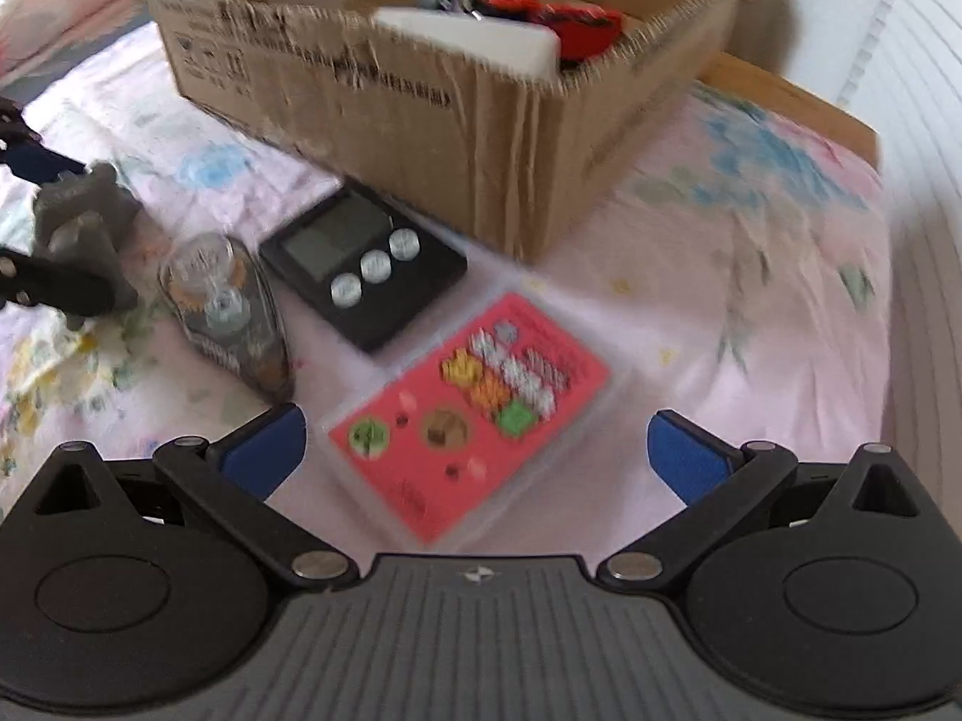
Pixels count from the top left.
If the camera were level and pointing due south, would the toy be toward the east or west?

east

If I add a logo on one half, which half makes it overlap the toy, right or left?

left

